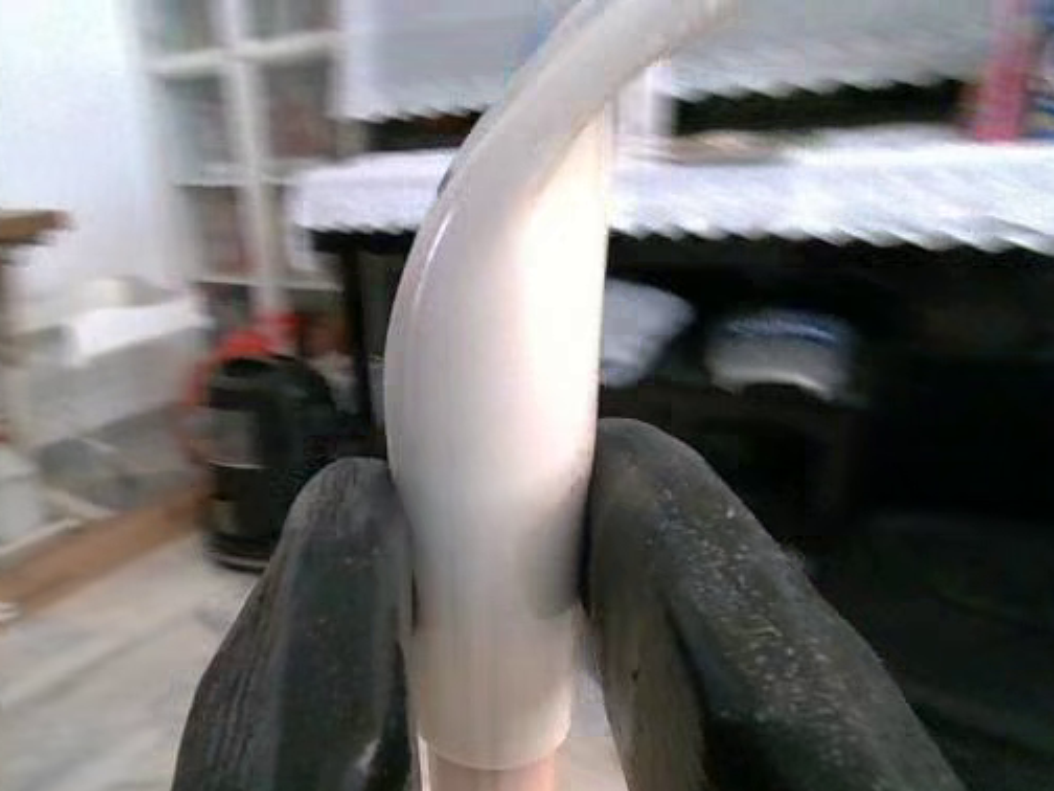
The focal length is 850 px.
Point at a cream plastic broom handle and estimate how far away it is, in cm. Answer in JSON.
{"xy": [498, 304], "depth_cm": 7.6}
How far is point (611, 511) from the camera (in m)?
0.077
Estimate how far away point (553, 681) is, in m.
0.098
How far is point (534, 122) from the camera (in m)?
0.067
